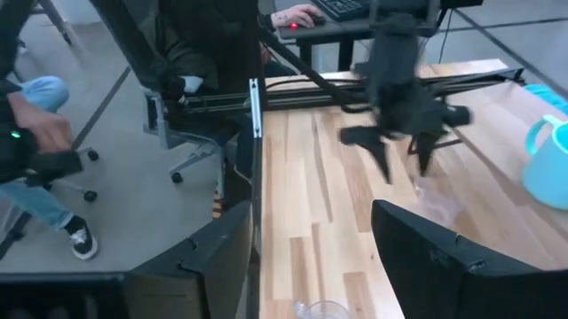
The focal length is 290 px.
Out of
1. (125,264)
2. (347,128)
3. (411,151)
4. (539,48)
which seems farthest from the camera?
(539,48)

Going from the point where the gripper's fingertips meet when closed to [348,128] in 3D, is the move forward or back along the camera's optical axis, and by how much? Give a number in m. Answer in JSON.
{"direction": "forward", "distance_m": 0.311}

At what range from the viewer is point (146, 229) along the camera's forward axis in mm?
1570

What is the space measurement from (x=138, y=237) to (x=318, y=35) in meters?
1.35

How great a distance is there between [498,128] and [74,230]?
5.955 feet

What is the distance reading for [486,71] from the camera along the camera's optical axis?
0.87 m

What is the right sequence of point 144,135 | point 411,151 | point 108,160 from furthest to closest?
point 144,135, point 108,160, point 411,151

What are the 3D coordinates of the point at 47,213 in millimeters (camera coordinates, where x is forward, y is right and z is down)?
(1404, -1169, 260)

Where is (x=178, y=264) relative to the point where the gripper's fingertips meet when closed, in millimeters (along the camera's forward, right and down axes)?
(-48, -33, 4)

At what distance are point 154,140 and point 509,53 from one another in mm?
3203

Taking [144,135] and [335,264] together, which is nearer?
[335,264]

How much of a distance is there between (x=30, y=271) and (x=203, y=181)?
0.96 meters

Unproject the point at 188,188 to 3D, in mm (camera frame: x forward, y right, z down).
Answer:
(1756, -587, 170)

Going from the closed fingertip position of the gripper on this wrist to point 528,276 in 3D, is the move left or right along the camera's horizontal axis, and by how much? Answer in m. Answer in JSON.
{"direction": "right", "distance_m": 0.029}

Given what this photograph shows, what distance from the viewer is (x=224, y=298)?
0.239 feet

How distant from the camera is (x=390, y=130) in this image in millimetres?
398

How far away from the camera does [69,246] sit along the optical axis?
60.10 inches

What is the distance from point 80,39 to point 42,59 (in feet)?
1.83

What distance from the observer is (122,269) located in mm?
1417

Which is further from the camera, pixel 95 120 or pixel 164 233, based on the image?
pixel 95 120

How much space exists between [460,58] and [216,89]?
2.41 metres

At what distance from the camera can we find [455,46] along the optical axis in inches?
109.52

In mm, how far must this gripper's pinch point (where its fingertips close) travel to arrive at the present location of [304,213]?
478

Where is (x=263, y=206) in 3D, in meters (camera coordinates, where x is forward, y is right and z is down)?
(0.599, -0.045, 0.095)

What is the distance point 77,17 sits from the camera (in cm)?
369.7

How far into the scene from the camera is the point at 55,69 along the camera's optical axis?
10.139 ft

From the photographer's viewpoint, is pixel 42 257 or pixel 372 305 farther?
pixel 42 257
